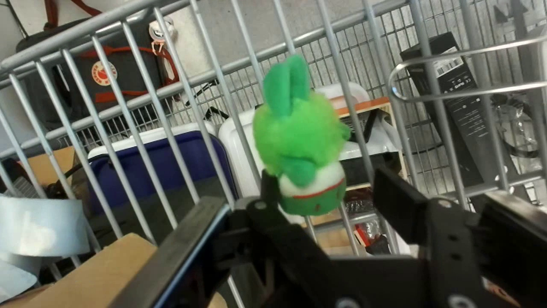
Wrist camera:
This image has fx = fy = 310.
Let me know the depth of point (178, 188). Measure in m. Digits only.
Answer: 0.621
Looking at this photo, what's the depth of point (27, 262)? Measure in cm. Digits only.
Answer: 19.5
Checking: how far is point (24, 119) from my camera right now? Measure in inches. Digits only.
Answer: 35.1
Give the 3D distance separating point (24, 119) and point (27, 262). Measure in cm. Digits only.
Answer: 90.5
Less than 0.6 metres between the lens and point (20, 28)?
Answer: no
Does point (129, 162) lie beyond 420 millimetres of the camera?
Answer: yes
